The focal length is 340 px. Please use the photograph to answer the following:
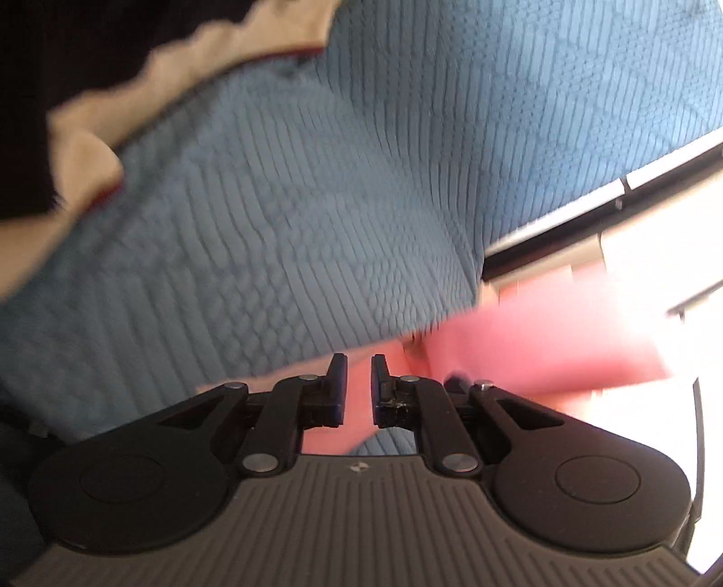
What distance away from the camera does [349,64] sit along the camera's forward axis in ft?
1.005

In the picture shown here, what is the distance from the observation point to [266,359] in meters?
0.182

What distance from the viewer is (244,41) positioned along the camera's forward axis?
197mm

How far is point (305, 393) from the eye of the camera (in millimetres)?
100

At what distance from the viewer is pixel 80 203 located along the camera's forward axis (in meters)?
0.104

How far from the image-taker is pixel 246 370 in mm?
171

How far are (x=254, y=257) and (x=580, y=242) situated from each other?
0.433 metres

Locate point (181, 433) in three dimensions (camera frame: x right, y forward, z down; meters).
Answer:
(-0.040, 0.064, 0.032)

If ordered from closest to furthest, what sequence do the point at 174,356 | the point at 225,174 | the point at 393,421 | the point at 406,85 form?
1. the point at 393,421
2. the point at 174,356
3. the point at 225,174
4. the point at 406,85

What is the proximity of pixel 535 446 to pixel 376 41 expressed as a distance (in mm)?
373

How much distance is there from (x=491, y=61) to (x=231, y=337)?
0.363m

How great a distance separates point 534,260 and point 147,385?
0.482 meters

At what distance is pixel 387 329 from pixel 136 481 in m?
0.234

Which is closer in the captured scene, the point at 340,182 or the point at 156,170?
the point at 156,170

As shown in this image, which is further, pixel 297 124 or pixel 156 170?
pixel 297 124

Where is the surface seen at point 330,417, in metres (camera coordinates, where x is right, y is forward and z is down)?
(-0.009, 0.096, 0.037)

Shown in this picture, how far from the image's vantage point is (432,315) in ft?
1.091

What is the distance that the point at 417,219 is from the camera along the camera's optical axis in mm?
367

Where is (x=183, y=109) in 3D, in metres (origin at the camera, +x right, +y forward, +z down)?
(-0.116, 0.179, -0.120)

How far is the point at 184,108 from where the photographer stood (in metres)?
0.181

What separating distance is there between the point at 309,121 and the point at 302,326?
0.183 metres

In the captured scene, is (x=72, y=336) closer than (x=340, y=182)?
Yes

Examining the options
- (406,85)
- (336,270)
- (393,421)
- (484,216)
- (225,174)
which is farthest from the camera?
(484,216)
